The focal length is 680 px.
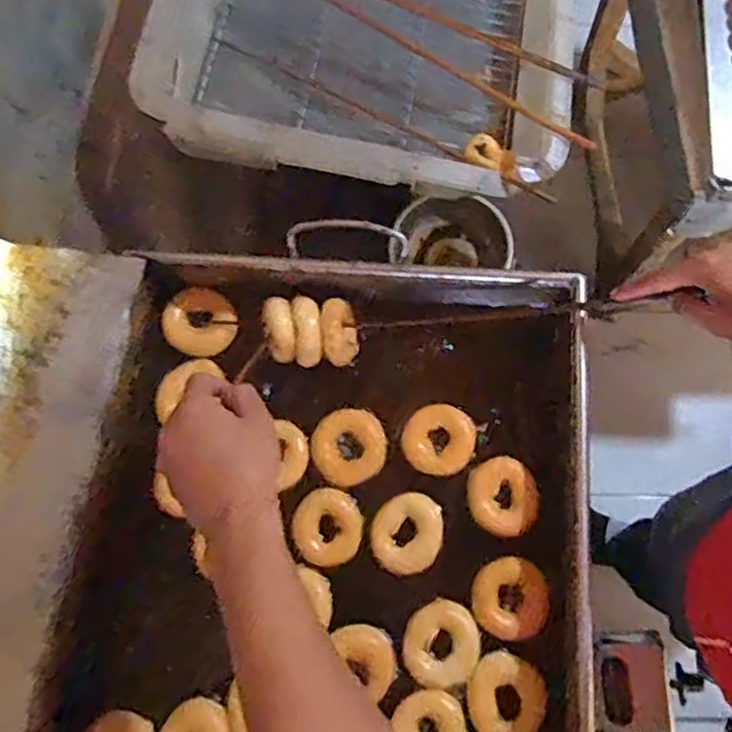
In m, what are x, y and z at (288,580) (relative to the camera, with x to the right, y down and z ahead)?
(-0.048, 0.142, 0.514)

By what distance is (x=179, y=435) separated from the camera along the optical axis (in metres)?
0.56

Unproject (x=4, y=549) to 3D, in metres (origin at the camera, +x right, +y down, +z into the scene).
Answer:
(-0.307, 0.149, 0.683)

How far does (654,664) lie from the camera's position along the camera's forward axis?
81.8 cm

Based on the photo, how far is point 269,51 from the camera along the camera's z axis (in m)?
0.84

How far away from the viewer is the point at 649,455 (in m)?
1.46

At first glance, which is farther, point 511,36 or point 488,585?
point 511,36

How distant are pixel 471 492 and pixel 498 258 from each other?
44.2 cm

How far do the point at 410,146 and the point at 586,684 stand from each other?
0.59 m

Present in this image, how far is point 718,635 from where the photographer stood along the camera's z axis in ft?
1.71

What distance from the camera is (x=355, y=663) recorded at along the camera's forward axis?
700 mm

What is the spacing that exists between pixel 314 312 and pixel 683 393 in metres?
1.04

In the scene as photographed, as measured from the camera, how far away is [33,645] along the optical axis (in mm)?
701

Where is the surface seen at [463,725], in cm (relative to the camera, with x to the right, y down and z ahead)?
(9.9, 32.7, 70.1)

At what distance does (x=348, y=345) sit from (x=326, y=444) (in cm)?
10.5

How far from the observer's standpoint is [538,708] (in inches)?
26.86

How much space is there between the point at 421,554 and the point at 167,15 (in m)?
0.66

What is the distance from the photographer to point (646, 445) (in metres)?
1.46

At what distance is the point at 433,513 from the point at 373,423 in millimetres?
112
